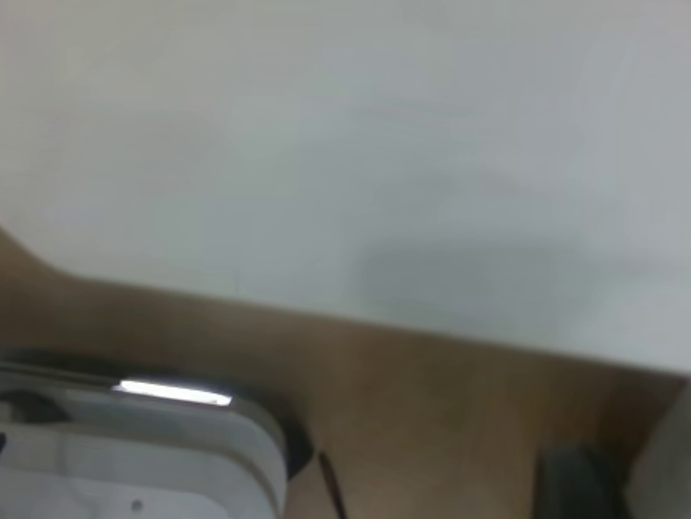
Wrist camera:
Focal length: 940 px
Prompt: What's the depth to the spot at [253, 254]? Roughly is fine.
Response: 398 millimeters

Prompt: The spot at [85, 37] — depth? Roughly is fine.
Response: 395 millimeters

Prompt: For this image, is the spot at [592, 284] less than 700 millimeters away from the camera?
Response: yes

